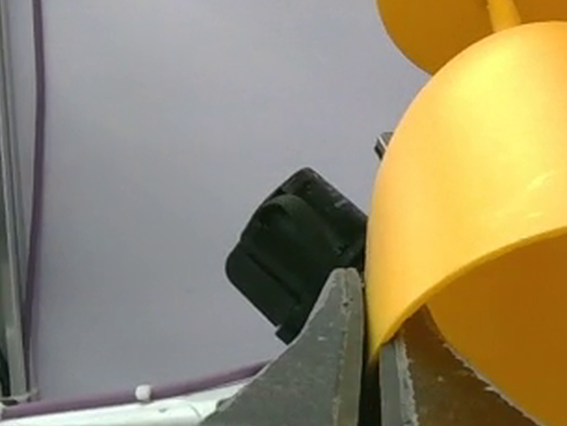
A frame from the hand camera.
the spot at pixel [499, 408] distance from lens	0.083 m
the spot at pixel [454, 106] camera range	0.139 m
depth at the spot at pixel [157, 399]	0.450 m
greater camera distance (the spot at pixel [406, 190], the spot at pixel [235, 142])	the spot at pixel [235, 142]
